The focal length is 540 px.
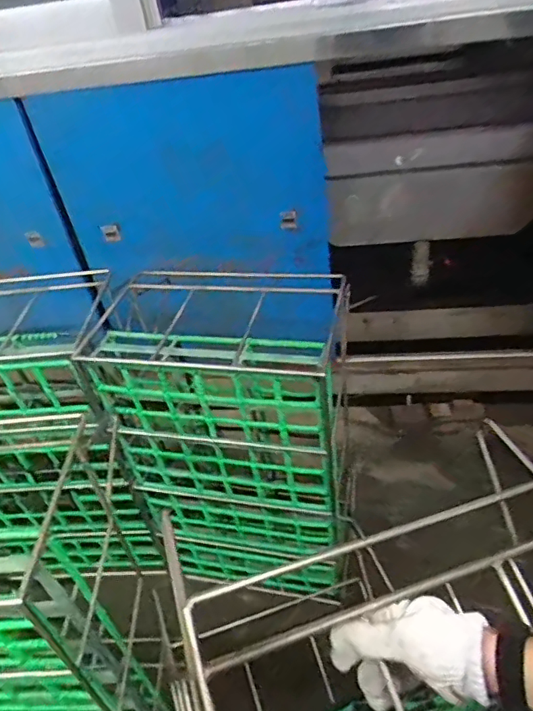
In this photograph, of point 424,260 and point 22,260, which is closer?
point 22,260

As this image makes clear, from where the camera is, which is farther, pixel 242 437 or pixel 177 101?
pixel 177 101

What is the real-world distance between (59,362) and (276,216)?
0.748 metres

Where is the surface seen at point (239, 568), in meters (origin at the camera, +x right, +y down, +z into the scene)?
(-0.072, 0.577, 1.460)

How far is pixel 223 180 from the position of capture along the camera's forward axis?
150.3 centimetres

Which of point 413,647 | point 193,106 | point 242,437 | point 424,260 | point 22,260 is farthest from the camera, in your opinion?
point 424,260

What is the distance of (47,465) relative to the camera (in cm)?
138.3

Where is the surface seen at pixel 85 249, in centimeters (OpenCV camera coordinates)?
(-54.7, -32.1, 162.5)

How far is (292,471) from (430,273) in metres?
1.264

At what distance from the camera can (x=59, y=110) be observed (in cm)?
139.3

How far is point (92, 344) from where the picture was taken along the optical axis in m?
1.197

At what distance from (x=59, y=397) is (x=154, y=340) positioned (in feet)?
0.886

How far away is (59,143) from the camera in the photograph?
57.14 inches

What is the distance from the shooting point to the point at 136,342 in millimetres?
1144

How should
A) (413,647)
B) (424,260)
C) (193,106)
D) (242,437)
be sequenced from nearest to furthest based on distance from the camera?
(413,647) → (242,437) → (193,106) → (424,260)

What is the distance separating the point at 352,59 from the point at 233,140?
2.238ft

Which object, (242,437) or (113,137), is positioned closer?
(242,437)

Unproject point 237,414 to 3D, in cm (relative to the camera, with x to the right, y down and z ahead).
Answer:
(-5.9, 12.1, 110.5)

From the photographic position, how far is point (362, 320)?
2017 millimetres

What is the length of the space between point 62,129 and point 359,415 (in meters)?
1.295

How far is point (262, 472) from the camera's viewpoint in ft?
3.954

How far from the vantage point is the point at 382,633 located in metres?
0.489

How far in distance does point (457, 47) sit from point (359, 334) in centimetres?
118.7
